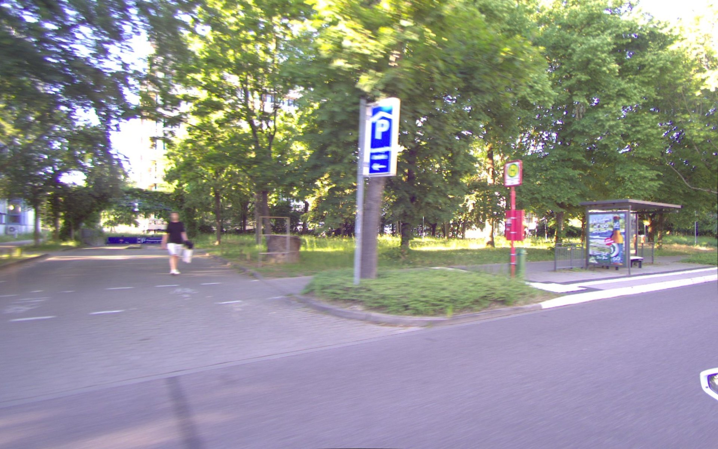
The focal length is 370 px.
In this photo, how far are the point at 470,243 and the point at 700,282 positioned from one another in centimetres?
1513

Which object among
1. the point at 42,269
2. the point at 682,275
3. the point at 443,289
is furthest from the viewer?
the point at 682,275

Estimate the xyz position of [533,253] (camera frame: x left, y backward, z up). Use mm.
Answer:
(-8183, -17580, -1219)

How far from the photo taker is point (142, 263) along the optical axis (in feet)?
41.2

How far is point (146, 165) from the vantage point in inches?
3007

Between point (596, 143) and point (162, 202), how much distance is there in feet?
131

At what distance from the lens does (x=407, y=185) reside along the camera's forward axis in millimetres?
14063

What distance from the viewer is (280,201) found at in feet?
152

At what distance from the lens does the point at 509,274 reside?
8350 millimetres

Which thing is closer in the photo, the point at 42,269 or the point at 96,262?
the point at 42,269

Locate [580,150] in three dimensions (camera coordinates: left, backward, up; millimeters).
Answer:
(-10677, -17964, 3608)

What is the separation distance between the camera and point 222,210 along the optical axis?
3668cm

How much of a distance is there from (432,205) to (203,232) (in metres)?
24.3

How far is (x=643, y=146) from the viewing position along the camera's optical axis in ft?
57.6

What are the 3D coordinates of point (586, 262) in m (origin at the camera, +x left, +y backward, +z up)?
(-8.71, -14.25, -1.33)

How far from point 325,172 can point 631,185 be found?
14685 mm

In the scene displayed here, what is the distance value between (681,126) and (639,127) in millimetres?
1846

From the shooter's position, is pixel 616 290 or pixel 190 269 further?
pixel 190 269

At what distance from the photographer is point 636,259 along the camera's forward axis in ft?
48.9

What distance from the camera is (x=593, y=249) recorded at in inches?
530

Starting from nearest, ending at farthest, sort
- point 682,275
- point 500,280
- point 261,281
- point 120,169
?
point 500,280, point 261,281, point 682,275, point 120,169

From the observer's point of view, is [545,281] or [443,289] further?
[545,281]

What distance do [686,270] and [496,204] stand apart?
22.7ft
